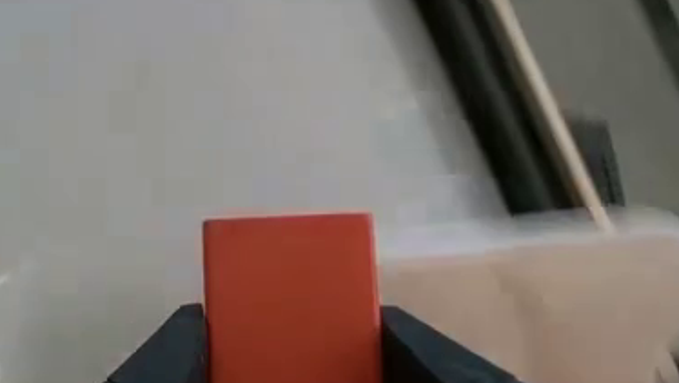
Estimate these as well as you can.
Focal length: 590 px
**What's the camera's distance to the spot at <305, 220>?**
9.4 cm

**Tell me the distance from the camera to the red block at pixel <289, 343>.**
8.8 cm

**What is the true 3D distance from the spot at <353, 251> to the red block at pixel <289, 343>?**
1.8 cm

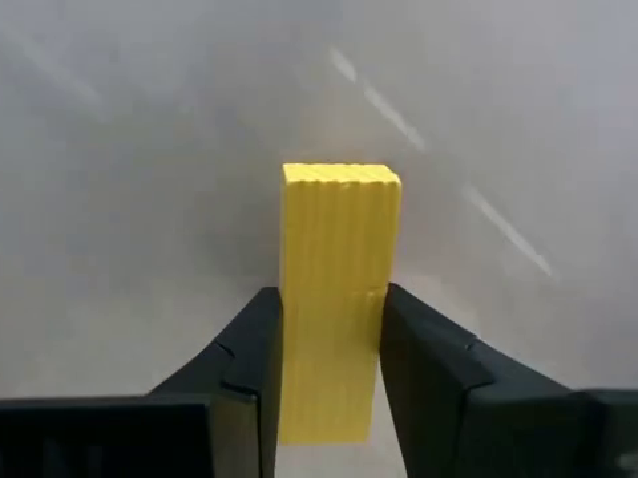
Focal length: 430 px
**What's the camera's distance to the yellow block at pixel <338, 239>?**
9.3 cm

**Tell me the distance from the camera to the spot at <237, 197>.**
10.9 cm

**What is the true 3D distance from the spot at <460, 262> to the yellow block at pixel <338, 239>?**
4.6 cm

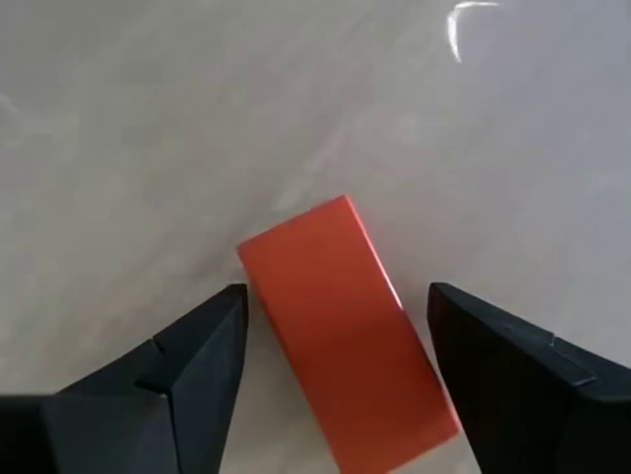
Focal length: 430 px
**What's the camera's distance to the red block at pixel <342, 344>?**
9.5 cm

**Tell me the distance from the camera to the spot at <529, 440>.**
6.8 cm

**What is the true 3D distance from the red block at pixel <342, 344> to the spot at <334, 29>?**
8.5 cm

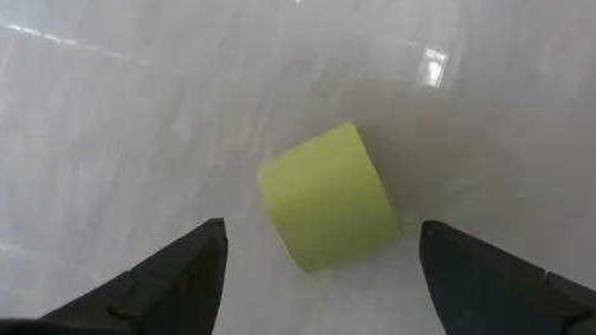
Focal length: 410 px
**What's the camera's distance to the light green block at pixel <330, 198>?**
11.2 cm

**Tell me the distance from the camera to the spot at <309, 74>.**
12.7 cm

**What is the true 3D distance from the light green block at pixel <330, 198> to the spot at <309, 74>?**
4.1 cm

